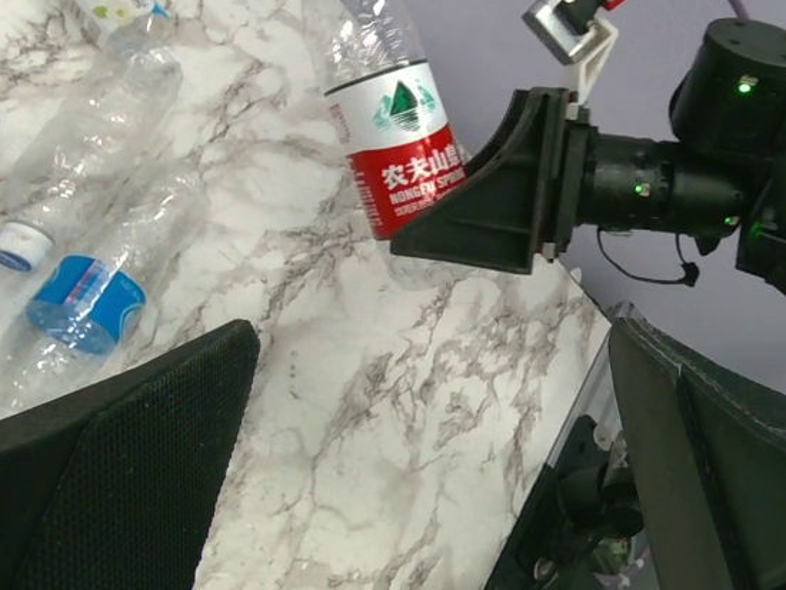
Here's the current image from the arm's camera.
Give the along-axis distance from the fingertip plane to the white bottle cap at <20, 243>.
Along the tool axis, the white bottle cap at <20, 243> sits beyond the tool tip by 19 centimetres.
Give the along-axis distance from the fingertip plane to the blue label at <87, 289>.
Along the tool axis, the blue label at <87, 289> sits beyond the tool tip by 16 centimetres.
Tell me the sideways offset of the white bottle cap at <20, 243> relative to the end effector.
Measured sideways from the fingers, the position of the white bottle cap at <20, 243> is 28 centimetres to the left.
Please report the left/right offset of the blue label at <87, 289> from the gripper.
For the fingers to line up with the blue label at <87, 289>, the hand should shift 23 centimetres to the left.
